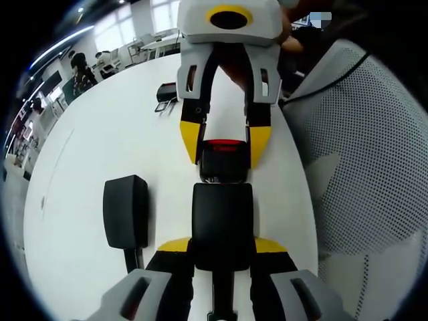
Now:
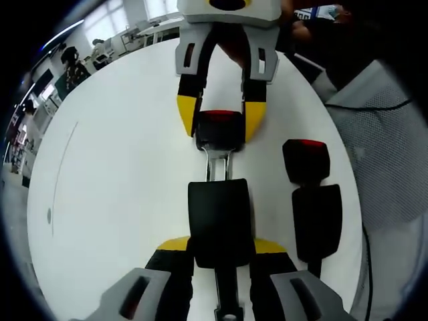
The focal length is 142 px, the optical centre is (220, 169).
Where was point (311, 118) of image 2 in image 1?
hidden
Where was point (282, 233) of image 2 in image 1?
hidden
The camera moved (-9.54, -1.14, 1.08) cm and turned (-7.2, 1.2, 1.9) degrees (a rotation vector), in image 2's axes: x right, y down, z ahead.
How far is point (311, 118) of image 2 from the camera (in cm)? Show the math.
In image 1: hidden, so can't triangulate
Depth ~ 17.3 cm
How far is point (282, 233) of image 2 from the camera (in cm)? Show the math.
In image 1: hidden, so can't triangulate
Depth ~ 12.0 cm
